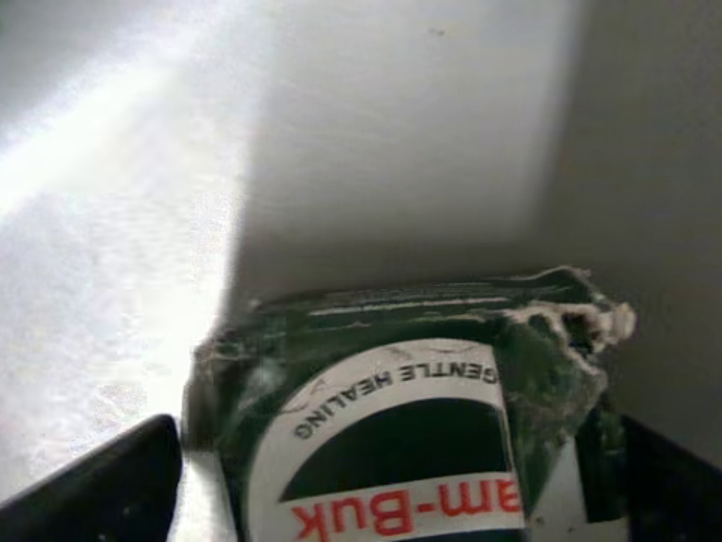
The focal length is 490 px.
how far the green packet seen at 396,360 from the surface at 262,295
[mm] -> The straight-line distance between the green packet seen at 396,360 and the surface at 262,295 is 34 millimeters.
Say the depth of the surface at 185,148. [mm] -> Seen from the camera, the surface at 185,148 lies at a depth of 91 millimeters.
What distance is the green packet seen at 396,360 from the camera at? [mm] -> The camera is separated from the green packet seen at 396,360 by 71 millimeters.
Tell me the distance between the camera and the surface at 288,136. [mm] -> The surface at 288,136 is at a depth of 89 millimeters.
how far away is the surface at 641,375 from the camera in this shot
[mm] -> Seen from the camera, the surface at 641,375 lies at a depth of 89 millimeters.
